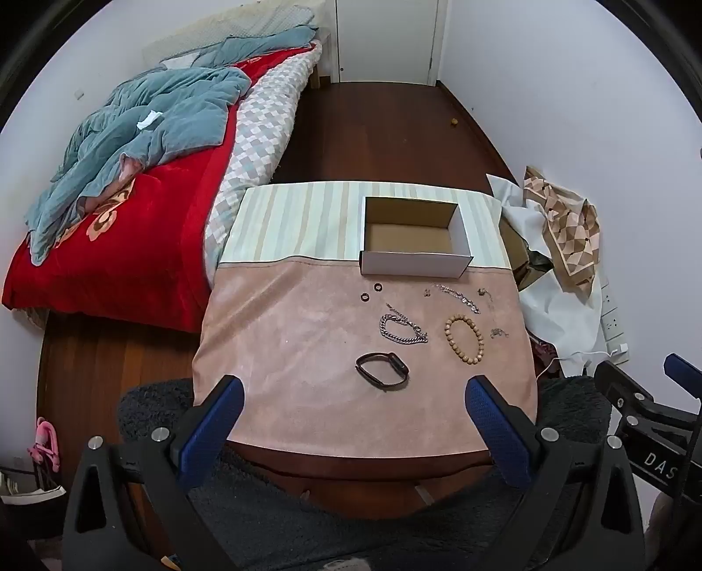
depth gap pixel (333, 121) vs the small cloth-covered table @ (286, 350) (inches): 42.1
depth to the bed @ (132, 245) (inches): 17.6
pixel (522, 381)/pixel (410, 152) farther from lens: pixel (410, 152)
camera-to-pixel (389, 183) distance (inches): 22.3
